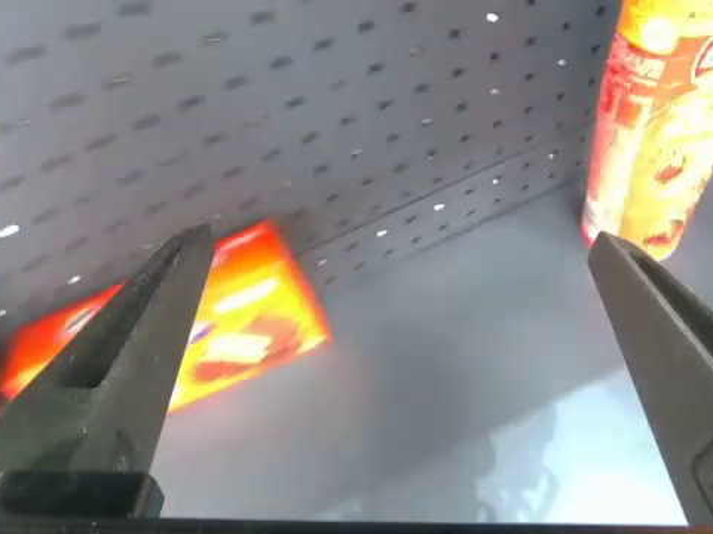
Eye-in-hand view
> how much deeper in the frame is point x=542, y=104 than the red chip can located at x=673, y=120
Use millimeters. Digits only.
88
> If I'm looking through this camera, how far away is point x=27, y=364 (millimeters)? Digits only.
286
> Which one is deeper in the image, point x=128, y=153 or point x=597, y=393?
point x=597, y=393
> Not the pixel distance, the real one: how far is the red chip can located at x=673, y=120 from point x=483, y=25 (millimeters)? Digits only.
119
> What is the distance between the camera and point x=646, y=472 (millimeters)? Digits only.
273
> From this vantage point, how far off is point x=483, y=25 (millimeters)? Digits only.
292
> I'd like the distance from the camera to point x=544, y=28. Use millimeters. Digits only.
309
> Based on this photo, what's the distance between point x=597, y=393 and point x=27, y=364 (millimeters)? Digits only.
347
